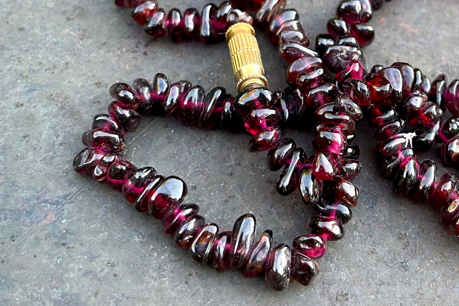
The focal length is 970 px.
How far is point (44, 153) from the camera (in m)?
0.17
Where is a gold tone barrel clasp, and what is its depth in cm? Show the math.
Location: (245, 57)
Endpoints: (238, 23), (252, 89)
Size in pixels = √((252 - 238)² + (89 - 23)²) = 67 px
Real size ≈ 1.2 cm
Distance = focal length × real size / size in pixels = 970 × 1.2 / 67 = 17.4 cm
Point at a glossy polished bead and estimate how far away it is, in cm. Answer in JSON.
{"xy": [242, 240], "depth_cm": 16.2}
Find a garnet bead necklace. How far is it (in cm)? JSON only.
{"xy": [343, 106], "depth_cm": 16.9}
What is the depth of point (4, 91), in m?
0.18
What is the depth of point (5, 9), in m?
0.19
